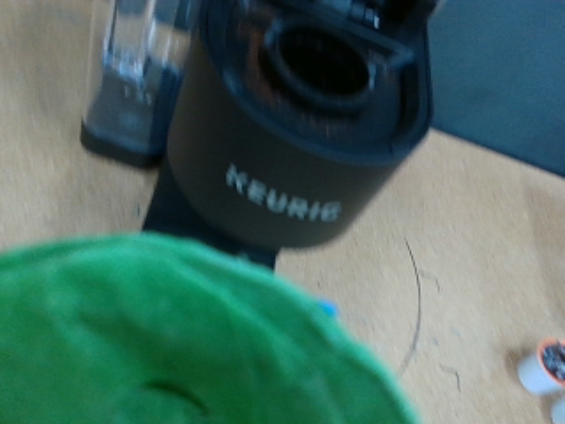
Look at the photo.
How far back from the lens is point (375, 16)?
Approx. 0.292 m
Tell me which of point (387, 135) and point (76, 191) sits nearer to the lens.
Point (387, 135)
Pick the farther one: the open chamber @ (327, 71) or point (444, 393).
Point (444, 393)
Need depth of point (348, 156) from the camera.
Approx. 0.231 m
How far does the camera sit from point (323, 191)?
Approx. 0.245 m
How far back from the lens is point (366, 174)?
Approx. 0.240 m
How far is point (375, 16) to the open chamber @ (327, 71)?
Approx. 0.045 m
